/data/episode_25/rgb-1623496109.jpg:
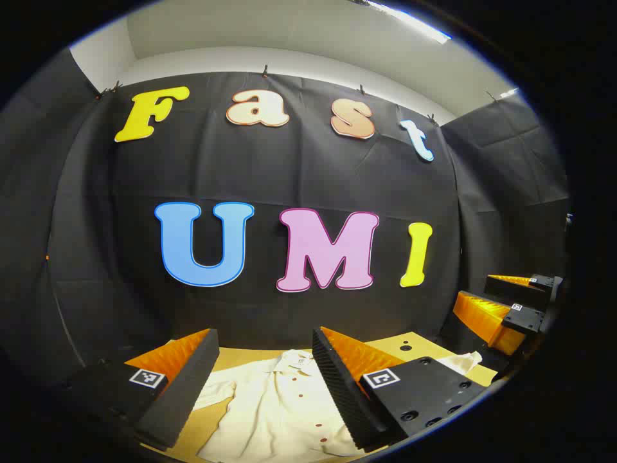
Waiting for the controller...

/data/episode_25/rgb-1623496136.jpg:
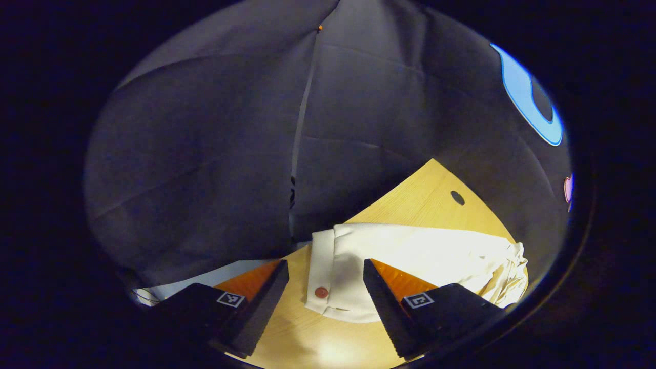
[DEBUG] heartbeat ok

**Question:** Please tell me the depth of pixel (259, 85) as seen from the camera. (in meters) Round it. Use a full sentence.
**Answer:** The distance from the camera to pixel (259, 85) comes out to 0.26 metres.

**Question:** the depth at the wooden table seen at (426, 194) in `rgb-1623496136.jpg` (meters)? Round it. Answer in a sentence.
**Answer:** The estimated depth of the wooden table seen at (426, 194) in `rgb-1623496136.jpg` from the camera is 0.27 metres.

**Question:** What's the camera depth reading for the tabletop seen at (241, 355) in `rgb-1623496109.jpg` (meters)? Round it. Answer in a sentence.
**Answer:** From the lens, the tabletop seen at (241, 355) in `rgb-1623496109.jpg` is about 0.59 metres away.

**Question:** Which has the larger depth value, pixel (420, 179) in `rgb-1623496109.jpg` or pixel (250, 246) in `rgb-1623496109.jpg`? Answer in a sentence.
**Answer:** Given pixel (420, 179) in `rgb-1623496109.jpg` and pixel (250, 246) in `rgb-1623496109.jpg`, the farther one from the lens is pixel (420, 179) in `rgb-1623496109.jpg`.

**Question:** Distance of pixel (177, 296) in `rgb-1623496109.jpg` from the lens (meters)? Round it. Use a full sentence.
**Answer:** The distance from the camera to pixel (177, 296) in `rgb-1623496109.jpg` comes out to 0.57 metres.

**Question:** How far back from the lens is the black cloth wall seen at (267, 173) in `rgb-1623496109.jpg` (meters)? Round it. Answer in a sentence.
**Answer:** The range from the camera to the black cloth wall seen at (267, 173) in `rgb-1623496109.jpg` is 0.63 metres.

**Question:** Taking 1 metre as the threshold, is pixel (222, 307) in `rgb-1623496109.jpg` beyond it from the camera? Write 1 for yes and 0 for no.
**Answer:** 0

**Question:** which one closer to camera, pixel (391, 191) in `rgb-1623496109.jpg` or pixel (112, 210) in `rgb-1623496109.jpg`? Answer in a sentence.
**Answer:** Between pixel (112, 210) in `rgb-1623496109.jpg` and pixel (391, 191) in `rgb-1623496109.jpg`, the nearer to the camera turns out to be pixel (112, 210) in `rgb-1623496109.jpg`.

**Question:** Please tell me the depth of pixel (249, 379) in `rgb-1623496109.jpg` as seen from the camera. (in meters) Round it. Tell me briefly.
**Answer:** Measured from the camera, pixel (249, 379) in `rgb-1623496109.jpg` is 0.44 metres away.

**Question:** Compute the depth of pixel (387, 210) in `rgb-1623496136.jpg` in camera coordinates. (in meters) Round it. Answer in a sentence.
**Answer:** Looking through the camera, pixel (387, 210) in `rgb-1623496136.jpg` is about 0.22 metres away.

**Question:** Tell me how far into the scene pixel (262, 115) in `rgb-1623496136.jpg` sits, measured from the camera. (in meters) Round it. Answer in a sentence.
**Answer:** The photo places pixel (262, 115) in `rgb-1623496136.jpg` at a depth of 0.32 metres.

